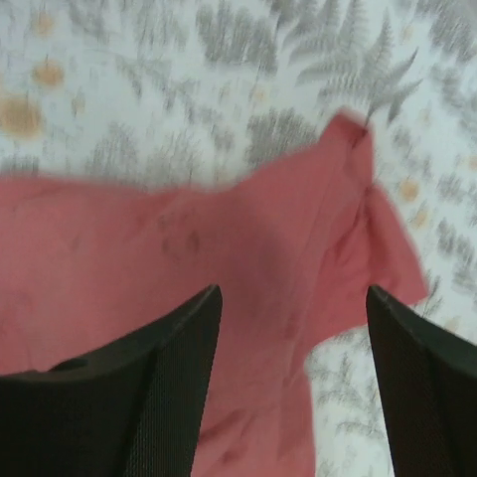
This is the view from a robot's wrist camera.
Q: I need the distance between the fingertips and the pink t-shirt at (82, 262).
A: 14.0 centimetres
